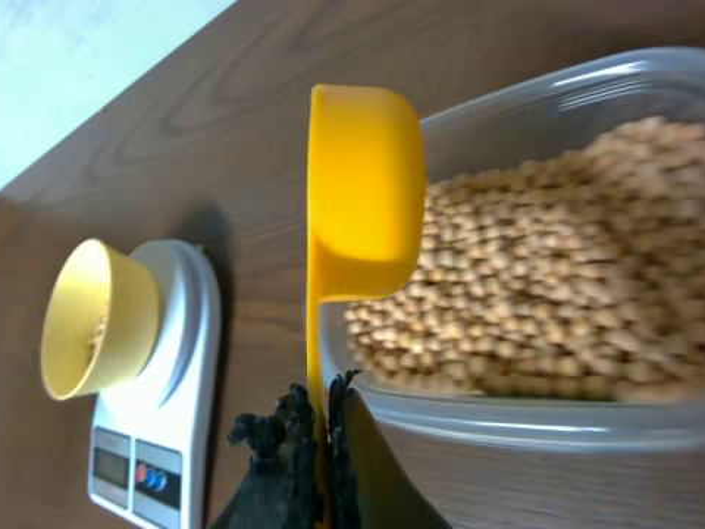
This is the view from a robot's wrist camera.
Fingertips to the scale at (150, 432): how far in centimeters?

30.3

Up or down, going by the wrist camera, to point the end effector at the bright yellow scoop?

up

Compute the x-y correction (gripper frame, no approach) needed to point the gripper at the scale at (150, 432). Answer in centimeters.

left 11.9; down 19.4

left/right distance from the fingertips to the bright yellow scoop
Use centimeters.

right 1.4

